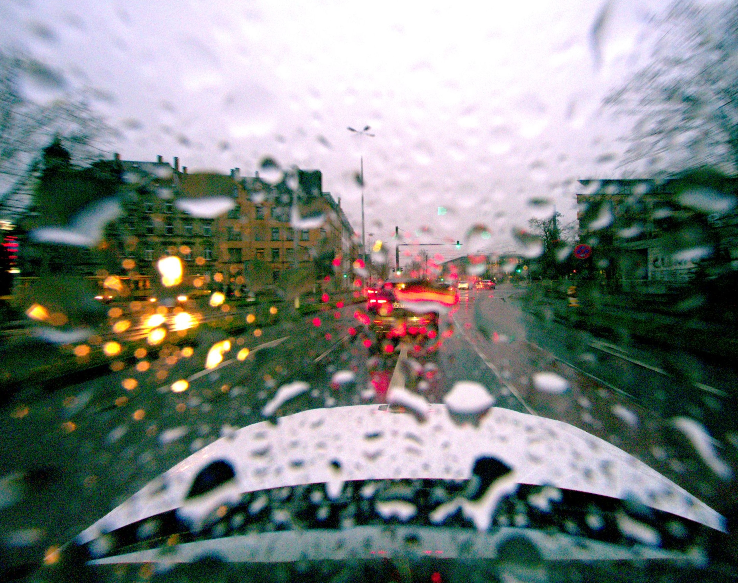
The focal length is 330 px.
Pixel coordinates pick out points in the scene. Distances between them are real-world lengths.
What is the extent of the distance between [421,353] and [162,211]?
5686 centimetres

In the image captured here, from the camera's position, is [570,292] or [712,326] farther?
[570,292]

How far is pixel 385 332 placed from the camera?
7.85 m

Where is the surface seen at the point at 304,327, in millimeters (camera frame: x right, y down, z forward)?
(-2101, 1189, 11273)

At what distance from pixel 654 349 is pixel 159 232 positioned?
197 feet

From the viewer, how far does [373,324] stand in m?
7.90

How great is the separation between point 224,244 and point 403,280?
51.6 m

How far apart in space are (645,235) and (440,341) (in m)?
11.8

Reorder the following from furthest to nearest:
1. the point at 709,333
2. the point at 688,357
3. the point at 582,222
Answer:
the point at 582,222
the point at 709,333
the point at 688,357

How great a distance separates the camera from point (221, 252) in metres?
53.4

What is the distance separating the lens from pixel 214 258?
5340 cm

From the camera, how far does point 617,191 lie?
11.5 m

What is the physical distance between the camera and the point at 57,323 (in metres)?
18.9

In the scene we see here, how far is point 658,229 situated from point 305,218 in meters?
16.2

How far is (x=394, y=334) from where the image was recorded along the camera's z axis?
7.77 m

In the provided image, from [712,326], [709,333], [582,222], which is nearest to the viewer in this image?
[709,333]

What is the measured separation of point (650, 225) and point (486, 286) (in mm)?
35110

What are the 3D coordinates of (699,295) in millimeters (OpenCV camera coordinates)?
(14511, 175, 12989)

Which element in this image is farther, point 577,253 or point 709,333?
point 577,253

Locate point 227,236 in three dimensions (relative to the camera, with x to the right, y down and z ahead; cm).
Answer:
(-2194, -863, 5351)

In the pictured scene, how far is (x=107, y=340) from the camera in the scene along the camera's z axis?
7.77 m

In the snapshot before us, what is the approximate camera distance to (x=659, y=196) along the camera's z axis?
37.6 feet
